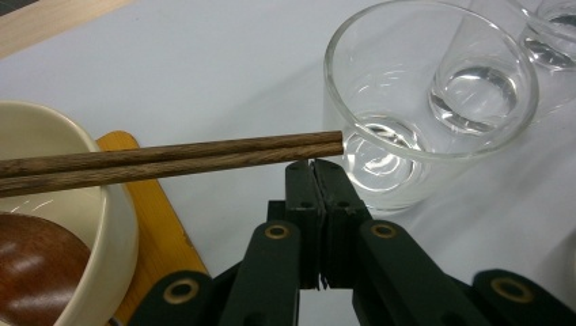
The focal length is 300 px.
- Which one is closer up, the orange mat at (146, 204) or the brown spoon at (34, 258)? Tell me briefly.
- the brown spoon
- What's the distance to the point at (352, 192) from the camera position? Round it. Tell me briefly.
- The point at (352, 192) sits about 0.09 metres away.
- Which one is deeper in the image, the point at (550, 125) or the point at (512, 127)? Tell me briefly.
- I think the point at (550, 125).
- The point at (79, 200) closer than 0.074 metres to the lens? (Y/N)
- N
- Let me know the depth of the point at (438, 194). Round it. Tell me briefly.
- It's roughly 0.17 metres from the lens.
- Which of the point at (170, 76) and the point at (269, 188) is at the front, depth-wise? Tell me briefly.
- The point at (269, 188) is closer.
